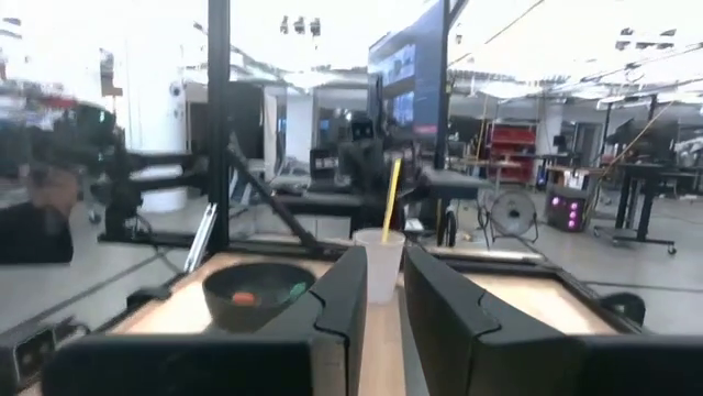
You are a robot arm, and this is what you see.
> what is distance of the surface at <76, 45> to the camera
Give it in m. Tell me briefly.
Depth: 3.17 m.
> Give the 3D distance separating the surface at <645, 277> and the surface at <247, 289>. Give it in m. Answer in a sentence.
It comes to 4.27 m.
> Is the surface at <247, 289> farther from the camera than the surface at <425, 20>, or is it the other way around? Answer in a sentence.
The surface at <425, 20> sits farther back.
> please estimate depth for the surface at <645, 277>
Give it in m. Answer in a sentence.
The depth is 3.46 m.
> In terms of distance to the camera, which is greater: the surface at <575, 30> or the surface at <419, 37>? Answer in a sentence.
The surface at <575, 30> is further.
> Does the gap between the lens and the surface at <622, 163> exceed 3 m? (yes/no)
Yes.
